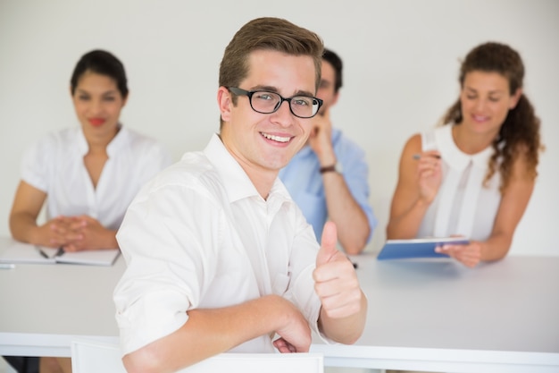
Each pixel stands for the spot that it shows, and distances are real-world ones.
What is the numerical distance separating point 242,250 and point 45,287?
34.4 inches

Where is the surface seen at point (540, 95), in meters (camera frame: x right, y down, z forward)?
(1.47, -0.51, 3.73)

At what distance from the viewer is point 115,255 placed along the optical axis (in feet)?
7.61

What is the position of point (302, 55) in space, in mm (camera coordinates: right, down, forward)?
(47, -270, 1357)

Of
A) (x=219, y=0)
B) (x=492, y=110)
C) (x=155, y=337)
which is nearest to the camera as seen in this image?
(x=155, y=337)

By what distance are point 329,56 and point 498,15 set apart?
4.65 ft

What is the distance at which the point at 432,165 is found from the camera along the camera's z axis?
254 cm

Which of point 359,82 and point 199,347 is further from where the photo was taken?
point 359,82

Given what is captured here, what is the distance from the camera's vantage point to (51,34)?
12.4ft

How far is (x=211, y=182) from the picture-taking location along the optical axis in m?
1.29

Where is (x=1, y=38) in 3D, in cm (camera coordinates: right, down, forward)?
(-161, -85, 382)

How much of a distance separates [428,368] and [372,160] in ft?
7.82

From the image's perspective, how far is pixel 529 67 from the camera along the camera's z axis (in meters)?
3.73

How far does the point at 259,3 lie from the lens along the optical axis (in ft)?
11.8

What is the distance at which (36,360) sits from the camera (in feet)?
7.42

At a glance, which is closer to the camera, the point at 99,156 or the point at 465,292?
the point at 465,292

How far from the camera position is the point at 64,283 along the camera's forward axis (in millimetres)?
1952

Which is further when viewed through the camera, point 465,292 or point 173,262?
point 465,292

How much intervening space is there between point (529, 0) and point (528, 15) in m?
0.09

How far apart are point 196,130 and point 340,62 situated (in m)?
1.17

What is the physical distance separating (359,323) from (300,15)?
8.43 feet

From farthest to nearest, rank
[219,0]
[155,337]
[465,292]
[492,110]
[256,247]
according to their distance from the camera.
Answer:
1. [219,0]
2. [492,110]
3. [465,292]
4. [256,247]
5. [155,337]

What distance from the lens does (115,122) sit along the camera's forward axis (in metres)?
3.00
